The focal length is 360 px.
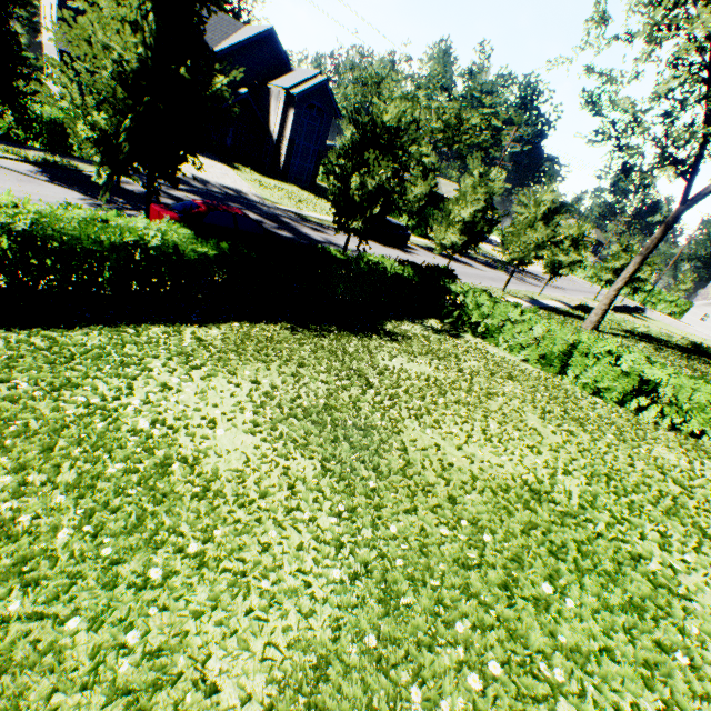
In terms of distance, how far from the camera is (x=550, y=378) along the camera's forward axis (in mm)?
10656

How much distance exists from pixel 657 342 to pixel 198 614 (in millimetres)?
29546

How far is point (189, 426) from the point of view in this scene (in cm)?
473

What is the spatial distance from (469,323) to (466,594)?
11.7 meters

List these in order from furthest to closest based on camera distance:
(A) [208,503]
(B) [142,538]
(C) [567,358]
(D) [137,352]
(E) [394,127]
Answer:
1. (E) [394,127]
2. (C) [567,358]
3. (D) [137,352]
4. (A) [208,503]
5. (B) [142,538]

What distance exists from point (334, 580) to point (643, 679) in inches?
93.6

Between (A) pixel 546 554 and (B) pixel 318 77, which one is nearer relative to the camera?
(A) pixel 546 554

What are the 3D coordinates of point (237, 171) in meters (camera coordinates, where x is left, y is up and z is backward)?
(9.89, 15.37, -29.72)

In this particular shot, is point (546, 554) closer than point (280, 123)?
Yes

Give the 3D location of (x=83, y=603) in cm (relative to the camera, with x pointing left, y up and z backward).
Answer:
(205, -187, -268)

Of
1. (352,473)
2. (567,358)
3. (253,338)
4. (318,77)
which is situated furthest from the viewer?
(318,77)

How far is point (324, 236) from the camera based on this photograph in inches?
865

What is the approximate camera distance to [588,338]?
10234 mm

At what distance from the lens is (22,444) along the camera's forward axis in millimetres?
3756

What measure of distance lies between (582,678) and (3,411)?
236 inches

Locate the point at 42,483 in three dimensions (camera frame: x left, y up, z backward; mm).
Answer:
(3022, -1240, -3436)

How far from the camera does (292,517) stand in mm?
3758

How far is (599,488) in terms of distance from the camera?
497cm

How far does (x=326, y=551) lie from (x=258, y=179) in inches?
1318

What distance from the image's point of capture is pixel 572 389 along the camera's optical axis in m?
10.3

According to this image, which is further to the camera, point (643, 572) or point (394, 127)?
point (394, 127)

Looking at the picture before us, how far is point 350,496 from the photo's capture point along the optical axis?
4164mm

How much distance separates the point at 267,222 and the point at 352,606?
19.9 metres
